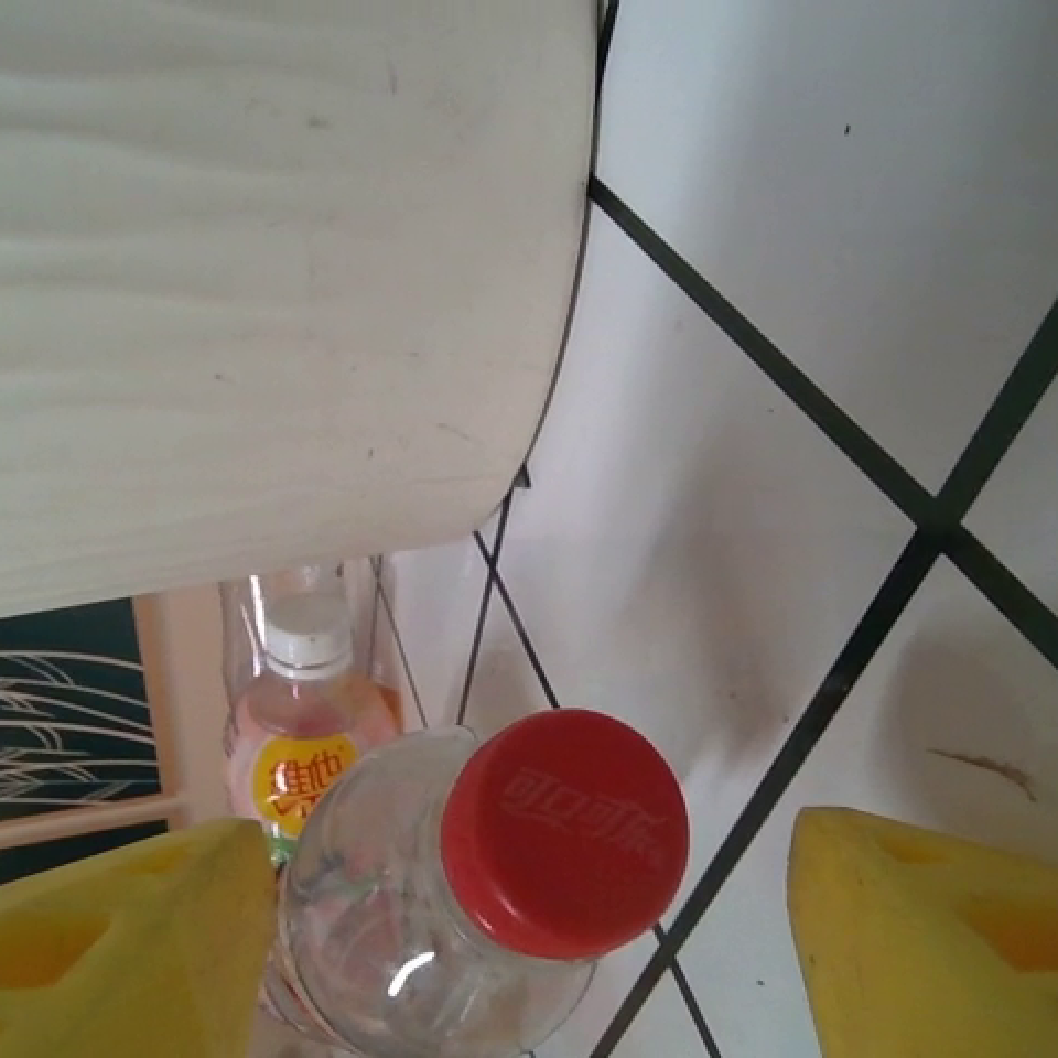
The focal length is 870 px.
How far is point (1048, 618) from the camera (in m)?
0.079
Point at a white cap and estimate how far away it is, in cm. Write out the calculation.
Pixel: (311, 627)
Opposite edges: (265, 637), (351, 637)
Apparent size = 351 - 265 = 86 px
True size: about 2.9 cm
Depth = focal length * true size / apparent size = 870 * 2.9 / 86 = 29.3 cm
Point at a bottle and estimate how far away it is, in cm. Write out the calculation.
Pixel: (305, 715)
Opposite edges: (228, 718), (391, 715)
Apparent size = sqrt((391 - 228)^2 + (718 - 715)^2) = 163 px
True size: about 6.0 cm
Depth = focal length * true size / apparent size = 870 * 6.0 / 163 = 32.0 cm
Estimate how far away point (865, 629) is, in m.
0.101
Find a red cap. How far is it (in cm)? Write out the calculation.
Pixel: (565, 827)
Opposite edges: (564, 710), (564, 957)
Apparent size = 957 - 710 = 247 px
True size: about 2.9 cm
Depth = focal length * true size / apparent size = 870 * 2.9 / 247 = 10.2 cm
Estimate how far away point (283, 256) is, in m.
0.136
